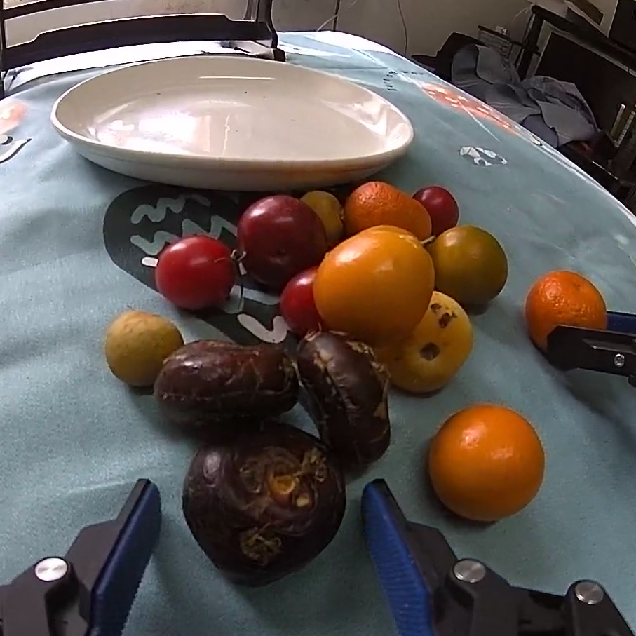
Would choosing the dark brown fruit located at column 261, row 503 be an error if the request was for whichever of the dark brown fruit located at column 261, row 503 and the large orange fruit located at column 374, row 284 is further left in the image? no
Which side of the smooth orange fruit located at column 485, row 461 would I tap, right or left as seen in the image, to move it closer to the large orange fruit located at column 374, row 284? right
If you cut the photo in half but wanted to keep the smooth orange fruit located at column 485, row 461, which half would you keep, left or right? right
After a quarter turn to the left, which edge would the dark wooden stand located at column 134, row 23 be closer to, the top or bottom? bottom
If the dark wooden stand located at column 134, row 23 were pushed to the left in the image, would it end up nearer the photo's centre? no
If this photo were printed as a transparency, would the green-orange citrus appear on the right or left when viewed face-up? right
